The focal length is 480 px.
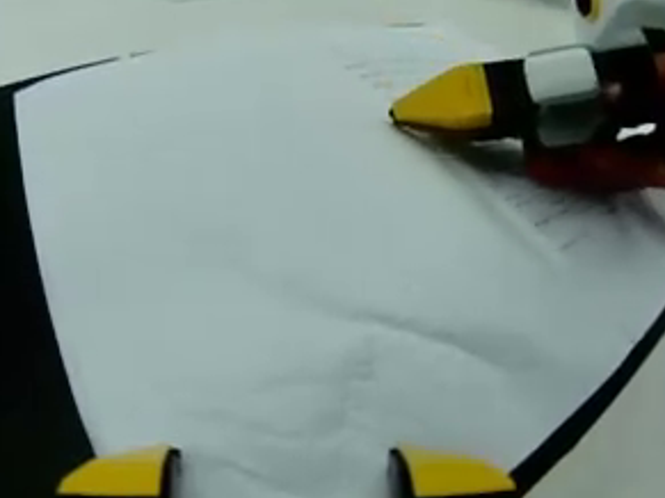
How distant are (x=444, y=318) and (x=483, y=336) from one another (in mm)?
16

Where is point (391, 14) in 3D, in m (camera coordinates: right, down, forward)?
(0.063, -0.230, 0.435)

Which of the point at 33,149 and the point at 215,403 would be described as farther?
the point at 33,149

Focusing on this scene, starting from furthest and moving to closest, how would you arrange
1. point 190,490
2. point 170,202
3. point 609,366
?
point 170,202 > point 609,366 > point 190,490

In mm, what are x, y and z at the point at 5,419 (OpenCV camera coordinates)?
(-98, 54, 116)

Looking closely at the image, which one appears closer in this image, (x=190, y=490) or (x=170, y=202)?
(x=190, y=490)

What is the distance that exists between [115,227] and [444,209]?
14.1cm

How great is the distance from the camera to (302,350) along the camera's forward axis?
0.15 meters

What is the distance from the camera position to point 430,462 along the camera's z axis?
0.334 ft

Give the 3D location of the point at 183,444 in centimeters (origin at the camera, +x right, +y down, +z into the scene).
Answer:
(-4.1, 5.6, 12.4)

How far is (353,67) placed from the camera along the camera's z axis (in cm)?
30.4

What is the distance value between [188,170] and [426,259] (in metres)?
0.11

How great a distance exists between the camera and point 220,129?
0.764ft

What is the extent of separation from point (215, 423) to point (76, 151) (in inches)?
6.04

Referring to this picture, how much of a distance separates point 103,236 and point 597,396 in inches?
8.02

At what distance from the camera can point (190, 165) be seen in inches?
8.23

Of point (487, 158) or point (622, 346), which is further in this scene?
point (487, 158)

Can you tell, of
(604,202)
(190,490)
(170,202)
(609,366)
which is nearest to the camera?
(190,490)

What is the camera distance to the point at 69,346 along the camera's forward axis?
13.8 cm

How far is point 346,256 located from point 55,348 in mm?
110

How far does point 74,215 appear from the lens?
178mm

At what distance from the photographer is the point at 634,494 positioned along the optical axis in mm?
134

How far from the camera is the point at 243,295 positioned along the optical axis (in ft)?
0.54
